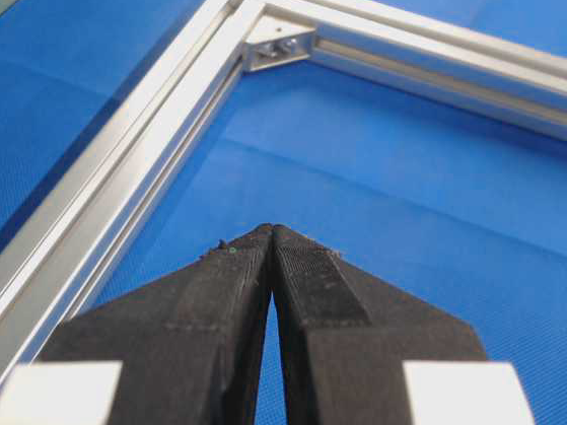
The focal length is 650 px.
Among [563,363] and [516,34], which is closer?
[563,363]

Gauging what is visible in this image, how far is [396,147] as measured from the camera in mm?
326

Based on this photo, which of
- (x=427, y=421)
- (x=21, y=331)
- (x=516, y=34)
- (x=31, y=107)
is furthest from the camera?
(x=516, y=34)

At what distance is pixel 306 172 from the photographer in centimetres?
30.8

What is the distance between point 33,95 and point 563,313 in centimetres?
26.7

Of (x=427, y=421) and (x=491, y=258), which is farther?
(x=491, y=258)

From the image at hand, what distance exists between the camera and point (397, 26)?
34.5 centimetres

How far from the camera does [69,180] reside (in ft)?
0.85

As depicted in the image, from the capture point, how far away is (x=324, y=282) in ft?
0.32

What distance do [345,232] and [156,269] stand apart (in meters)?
0.08

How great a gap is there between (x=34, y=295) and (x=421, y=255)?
0.16m

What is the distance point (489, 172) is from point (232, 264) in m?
0.24

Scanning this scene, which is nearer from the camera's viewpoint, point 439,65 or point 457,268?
point 457,268

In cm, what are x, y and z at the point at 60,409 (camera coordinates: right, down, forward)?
(-2.2, 1.9, 6.2)

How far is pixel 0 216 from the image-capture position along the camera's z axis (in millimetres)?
271

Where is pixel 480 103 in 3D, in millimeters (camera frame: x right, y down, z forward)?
(103, -57, 341)

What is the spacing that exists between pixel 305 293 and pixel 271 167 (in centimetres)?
21.8

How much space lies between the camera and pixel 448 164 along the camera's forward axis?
12.70 inches

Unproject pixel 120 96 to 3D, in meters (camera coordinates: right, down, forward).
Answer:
(-0.083, -0.059, 0.326)

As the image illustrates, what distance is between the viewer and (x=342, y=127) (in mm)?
331

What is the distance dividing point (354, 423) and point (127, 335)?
0.03 m

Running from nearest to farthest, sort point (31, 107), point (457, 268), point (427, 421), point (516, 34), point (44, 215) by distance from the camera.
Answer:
1. point (427, 421)
2. point (44, 215)
3. point (457, 268)
4. point (31, 107)
5. point (516, 34)

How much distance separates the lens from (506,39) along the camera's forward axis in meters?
0.40
